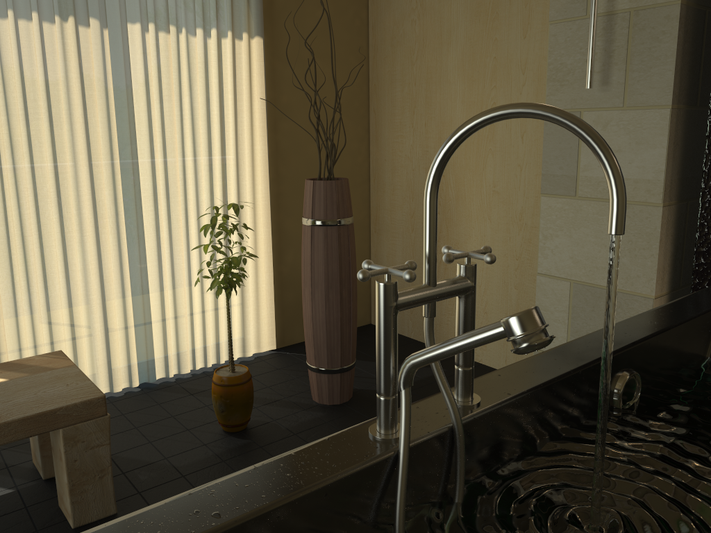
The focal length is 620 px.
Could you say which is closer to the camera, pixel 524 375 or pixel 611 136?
pixel 524 375

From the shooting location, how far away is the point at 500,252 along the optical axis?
2.94 metres

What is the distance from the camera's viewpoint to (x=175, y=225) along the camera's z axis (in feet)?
9.38

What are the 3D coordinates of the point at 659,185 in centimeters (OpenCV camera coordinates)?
(98, -23, 199)

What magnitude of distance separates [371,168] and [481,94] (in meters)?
0.89

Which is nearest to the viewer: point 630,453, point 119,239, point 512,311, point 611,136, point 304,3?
point 630,453

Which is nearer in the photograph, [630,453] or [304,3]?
[630,453]

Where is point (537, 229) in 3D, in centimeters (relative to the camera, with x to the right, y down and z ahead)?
(82, -12, 276)

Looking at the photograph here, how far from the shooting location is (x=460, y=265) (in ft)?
3.05

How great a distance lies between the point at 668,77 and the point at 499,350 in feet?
5.01

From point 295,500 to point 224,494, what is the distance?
86 mm

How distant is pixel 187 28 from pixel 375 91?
3.68ft

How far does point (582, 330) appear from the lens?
7.48 feet

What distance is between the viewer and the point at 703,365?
1413 mm

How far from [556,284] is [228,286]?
49.1 inches

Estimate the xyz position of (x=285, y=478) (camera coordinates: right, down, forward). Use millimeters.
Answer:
(-87, 278, 772)

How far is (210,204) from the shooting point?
2.97 meters

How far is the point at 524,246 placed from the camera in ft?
9.27

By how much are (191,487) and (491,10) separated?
91.9 inches

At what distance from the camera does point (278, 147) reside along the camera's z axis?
3.20 meters

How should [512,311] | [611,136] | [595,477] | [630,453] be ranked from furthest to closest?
[512,311] > [611,136] > [630,453] > [595,477]

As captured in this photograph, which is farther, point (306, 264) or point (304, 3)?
point (304, 3)

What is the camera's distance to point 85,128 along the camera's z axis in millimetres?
2568
